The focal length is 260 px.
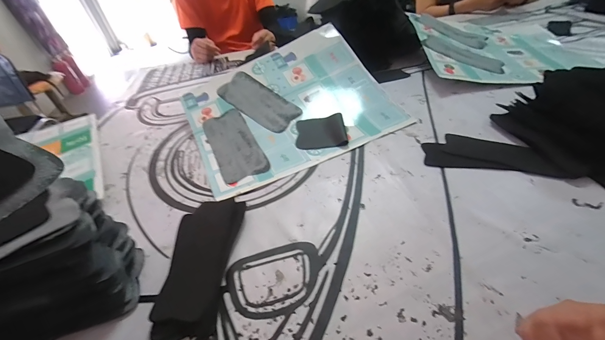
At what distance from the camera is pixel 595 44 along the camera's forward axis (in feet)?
2.853

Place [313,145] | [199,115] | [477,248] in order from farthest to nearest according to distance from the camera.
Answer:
[199,115], [313,145], [477,248]

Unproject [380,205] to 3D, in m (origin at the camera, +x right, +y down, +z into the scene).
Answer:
(0.133, 0.060, 0.439)

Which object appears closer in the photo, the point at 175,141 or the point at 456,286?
the point at 456,286

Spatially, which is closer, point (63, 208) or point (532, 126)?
point (63, 208)

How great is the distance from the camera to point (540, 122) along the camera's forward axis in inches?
19.86

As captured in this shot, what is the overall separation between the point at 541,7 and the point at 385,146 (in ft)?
4.789

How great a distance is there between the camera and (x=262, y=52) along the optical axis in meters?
0.829

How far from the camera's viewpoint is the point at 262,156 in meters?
0.555

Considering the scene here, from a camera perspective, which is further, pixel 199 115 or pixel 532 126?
pixel 199 115

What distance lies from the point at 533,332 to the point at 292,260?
0.265 metres

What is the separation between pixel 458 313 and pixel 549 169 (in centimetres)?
32.9

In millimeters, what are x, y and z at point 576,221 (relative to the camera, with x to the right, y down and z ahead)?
(407, 77, 383)

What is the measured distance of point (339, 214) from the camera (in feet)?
1.411

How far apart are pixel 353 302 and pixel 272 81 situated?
1.873ft

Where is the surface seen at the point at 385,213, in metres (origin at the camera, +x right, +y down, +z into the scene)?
(0.138, 0.072, 0.428)

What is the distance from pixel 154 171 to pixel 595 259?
74.1 cm

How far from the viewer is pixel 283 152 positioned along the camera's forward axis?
56.3 centimetres

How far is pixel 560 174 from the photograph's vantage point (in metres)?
0.438

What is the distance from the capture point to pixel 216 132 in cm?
61.6

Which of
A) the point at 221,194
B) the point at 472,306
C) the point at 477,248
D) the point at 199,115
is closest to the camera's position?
the point at 472,306

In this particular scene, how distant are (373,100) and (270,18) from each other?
39.52 inches

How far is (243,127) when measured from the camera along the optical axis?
62.4 centimetres
